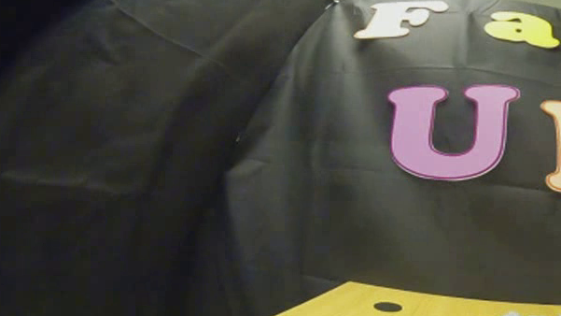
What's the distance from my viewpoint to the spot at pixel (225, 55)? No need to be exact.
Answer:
792 millimetres
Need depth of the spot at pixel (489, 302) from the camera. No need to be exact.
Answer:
439 millimetres
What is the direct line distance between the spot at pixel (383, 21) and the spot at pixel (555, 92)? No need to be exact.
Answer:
571 millimetres
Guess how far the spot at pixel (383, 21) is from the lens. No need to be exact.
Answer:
838 millimetres
